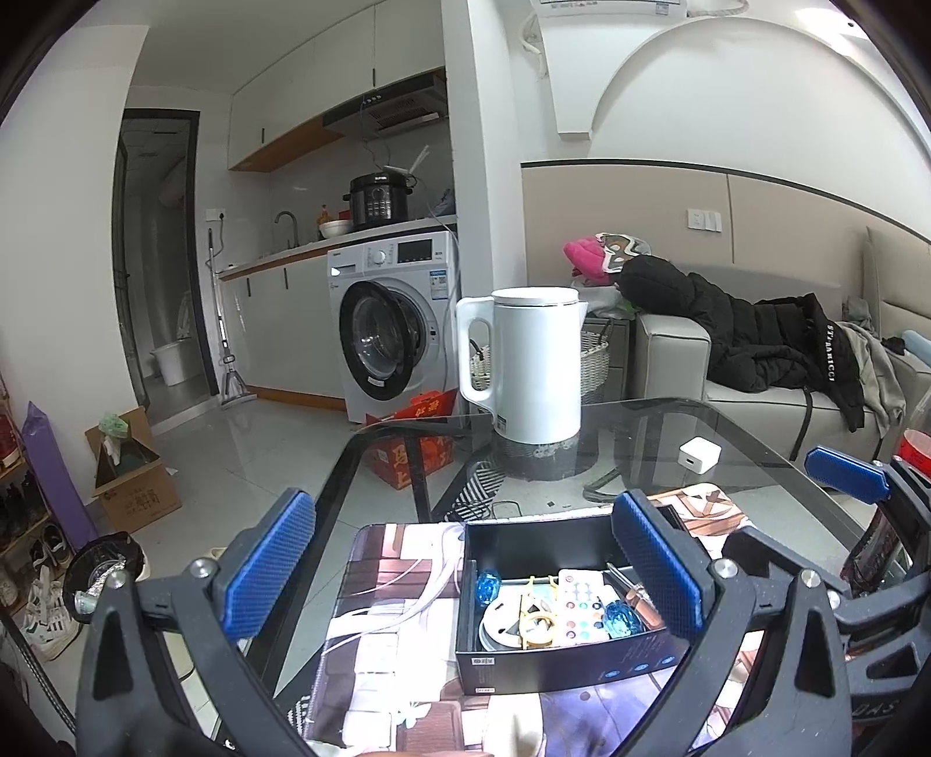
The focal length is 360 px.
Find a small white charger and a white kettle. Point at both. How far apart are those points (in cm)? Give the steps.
Small white charger: at (699, 456), depth: about 39.9 cm
White kettle: at (531, 395), depth: about 51.4 cm
Gap across the image: about 23.3 cm
Depth gap = 51.4 - 39.9 = 11.5 cm
Total distance = sqrt(gap across the image^2 + depth gap^2) = sqrt(23.3^2 + 11.5^2) = 26.0 cm
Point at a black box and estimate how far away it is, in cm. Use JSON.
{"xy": [538, 548], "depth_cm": 26.8}
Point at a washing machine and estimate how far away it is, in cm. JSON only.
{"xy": [393, 290], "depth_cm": 132.0}
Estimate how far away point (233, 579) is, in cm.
6.2
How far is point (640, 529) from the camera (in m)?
0.088
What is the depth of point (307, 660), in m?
0.200
